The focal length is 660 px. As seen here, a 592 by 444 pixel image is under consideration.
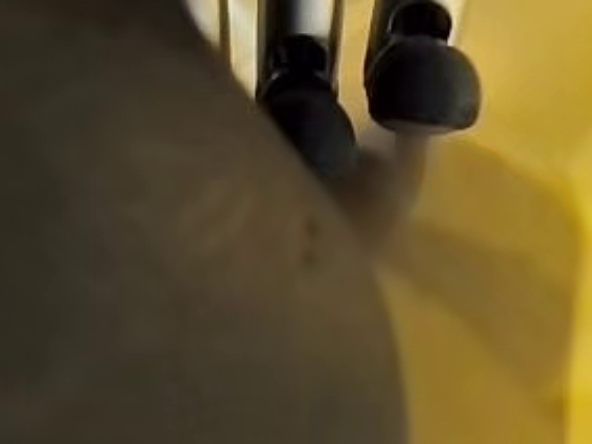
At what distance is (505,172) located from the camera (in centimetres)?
17.3

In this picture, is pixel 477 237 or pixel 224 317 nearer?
pixel 224 317

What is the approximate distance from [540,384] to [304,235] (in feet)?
0.313

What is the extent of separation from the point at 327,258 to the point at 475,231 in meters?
0.097

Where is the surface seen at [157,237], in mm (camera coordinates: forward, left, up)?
(63, 13, -1)

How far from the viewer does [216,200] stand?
0.226 feet

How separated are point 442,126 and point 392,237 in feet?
0.213

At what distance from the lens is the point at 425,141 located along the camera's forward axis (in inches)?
7.82

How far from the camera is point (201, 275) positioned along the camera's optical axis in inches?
2.59

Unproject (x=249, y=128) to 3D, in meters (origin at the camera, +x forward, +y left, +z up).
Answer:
(0.076, 0.005, 0.011)

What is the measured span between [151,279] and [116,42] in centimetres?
2.3

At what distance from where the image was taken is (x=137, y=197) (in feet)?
0.204

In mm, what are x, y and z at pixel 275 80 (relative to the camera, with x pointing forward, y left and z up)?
(124, 4, 27)

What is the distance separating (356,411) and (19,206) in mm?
45

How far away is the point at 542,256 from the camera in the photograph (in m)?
0.161

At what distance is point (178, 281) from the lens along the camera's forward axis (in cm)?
6.4

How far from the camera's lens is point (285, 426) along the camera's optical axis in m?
0.070

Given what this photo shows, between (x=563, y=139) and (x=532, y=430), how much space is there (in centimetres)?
7.1

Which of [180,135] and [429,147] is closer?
[180,135]

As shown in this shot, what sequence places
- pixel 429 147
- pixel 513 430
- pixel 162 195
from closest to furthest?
1. pixel 162 195
2. pixel 513 430
3. pixel 429 147

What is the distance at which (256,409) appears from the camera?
68 mm

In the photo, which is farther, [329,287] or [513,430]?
[513,430]

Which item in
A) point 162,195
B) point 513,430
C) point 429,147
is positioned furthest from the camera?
point 429,147
